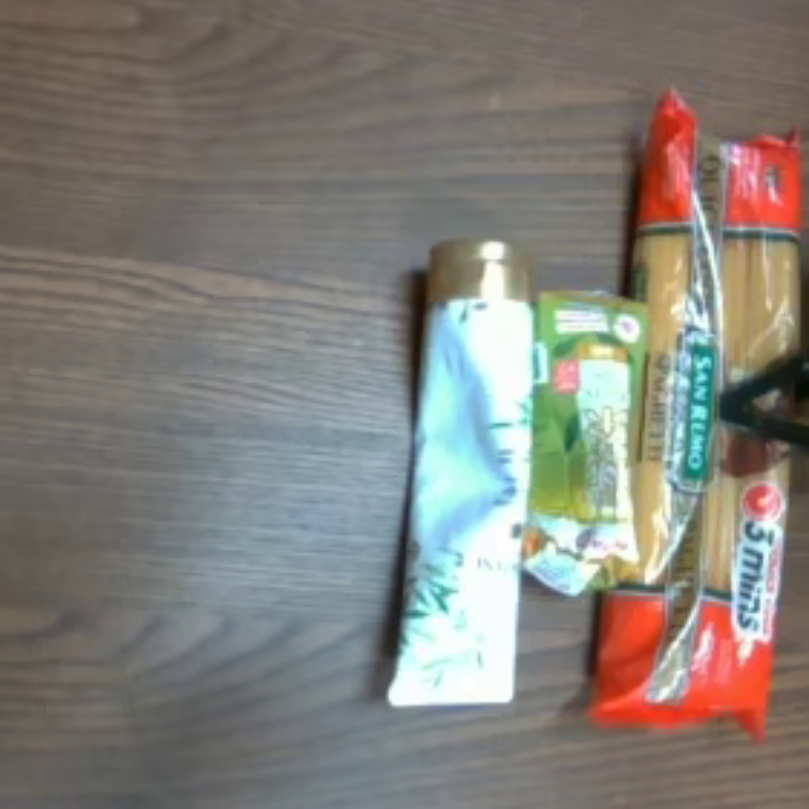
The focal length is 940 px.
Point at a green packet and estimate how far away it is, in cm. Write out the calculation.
Location: (591, 326)
Opposite edges: (579, 592), (592, 295)
Span in pixels = √((592 - 579)² + (592 - 295)²) = 297 px
Actual span ≈ 13.8 cm
Distance = focal length × actual span / span in pixels = 940 × 13.8 / 297 = 43.7 cm
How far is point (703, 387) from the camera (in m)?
0.450
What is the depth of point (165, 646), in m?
0.424
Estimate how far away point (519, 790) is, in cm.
45.5
